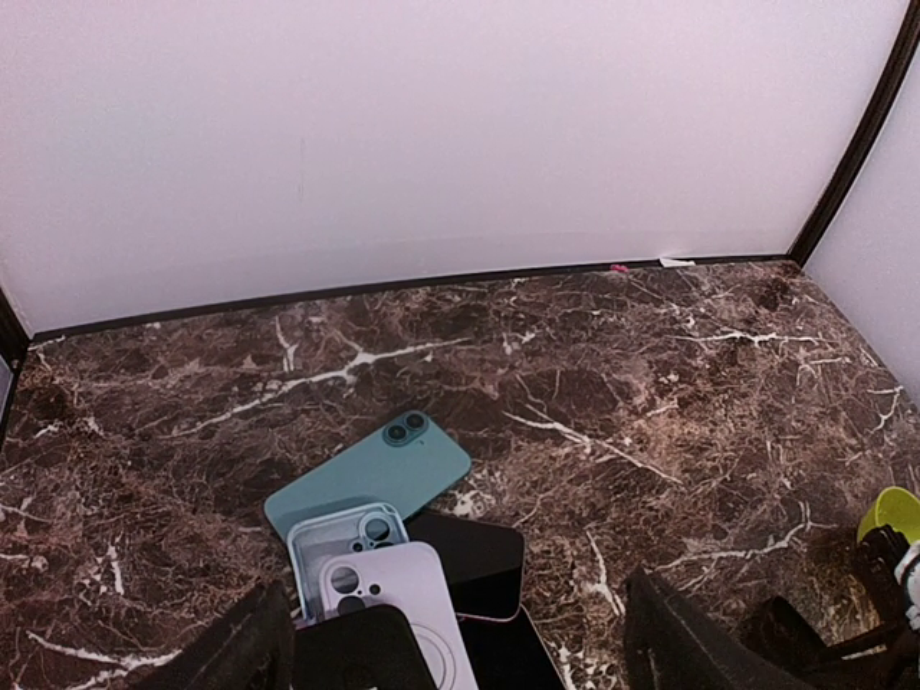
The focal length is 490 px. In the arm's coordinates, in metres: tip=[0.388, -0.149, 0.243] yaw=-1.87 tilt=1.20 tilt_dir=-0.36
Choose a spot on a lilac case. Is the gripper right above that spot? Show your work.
Lilac case: pixel (400, 575)
Going straight down, the gripper lands: below the picture
Offset right in the picture ≈ -0.007 m
Offset up in the picture ≈ 0.068 m
Picture right, in the arm's axes = (cos(yaw), sin(yaw)) = (cos(-1.87), sin(-1.87)) = (-0.295, -0.956)
Picture up, in the arm's axes = (-sin(yaw), cos(yaw)) = (0.956, -0.295)
Move = offset right × picture right + offset up × picture up = -0.007 × (-0.295, -0.956) + 0.068 × (0.956, -0.295) = (0.067, -0.013) m
New position = tip + move = (0.388, -0.149) + (0.067, -0.013) = (0.455, -0.162) m
Distance to move = √(0.067² + (-0.013)²) = 0.068 m
Lined up (within 0.02 m)? 0.068 ≥ 0.02, so no
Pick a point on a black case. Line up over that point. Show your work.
Black case: pixel (362, 650)
Going straight down, the gripper lands: below the picture
Offset right in the picture ≈ -0.026 m
Offset up in the picture ≈ 0.019 m
Picture right, in the arm's axes = (cos(yaw), sin(yaw)) = (cos(-1.87), sin(-1.87)) = (-0.295, -0.956)
Picture up, in the arm's axes = (-sin(yaw), cos(yaw)) = (0.956, -0.295)
Move = offset right × picture right + offset up × picture up = -0.026 × (-0.295, -0.956) + 0.019 × (0.956, -0.295) = (0.026, 0.019) m
New position = tip + move = (0.388, -0.149) + (0.026, 0.019) = (0.414, -0.130) m
Distance to move = √(0.026² + 0.019²) = 0.032 m
Lined up already (within 0.02 m)? 0.032 ≥ 0.02, so no
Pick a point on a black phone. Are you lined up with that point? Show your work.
Black phone: pixel (480, 554)
Going straight down, the gripper lands: below the picture
Offset right in the picture ≈ 0.046 m
Offset up in the picture ≈ 0.094 m
Picture right, in the arm's axes = (cos(yaw), sin(yaw)) = (cos(-1.87), sin(-1.87)) = (-0.295, -0.956)
Picture up, in the arm's axes = (-sin(yaw), cos(yaw)) = (0.956, -0.295)
Move = offset right × picture right + offset up × picture up = 0.046 × (-0.295, -0.956) + 0.094 × (0.956, -0.295) = (0.076, -0.072) m
New position = tip + move = (0.388, -0.149) + (0.076, -0.072) = (0.464, -0.221) m
Distance to move = √(0.076² + (-0.072)²) = 0.105 m
Lined up (within 0.02 m)? 0.105 ≥ 0.02, so no
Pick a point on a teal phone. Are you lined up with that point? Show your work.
Teal phone: pixel (407, 463)
Going straight down, the gripper lands: below the picture
Offset right in the picture ≈ -0.006 m
Offset up in the picture ≈ 0.160 m
Picture right, in the arm's axes = (cos(yaw), sin(yaw)) = (cos(-1.87), sin(-1.87)) = (-0.295, -0.956)
Picture up, in the arm's axes = (-sin(yaw), cos(yaw)) = (0.956, -0.295)
Move = offset right × picture right + offset up × picture up = -0.006 × (-0.295, -0.956) + 0.160 × (0.956, -0.295) = (0.155, -0.041) m
New position = tip + move = (0.388, -0.149) + (0.155, -0.041) = (0.543, -0.190) m
Distance to move = √(0.155² + (-0.041)²) = 0.160 m
Lined up (within 0.02 m)? 0.160 ≥ 0.02, so no
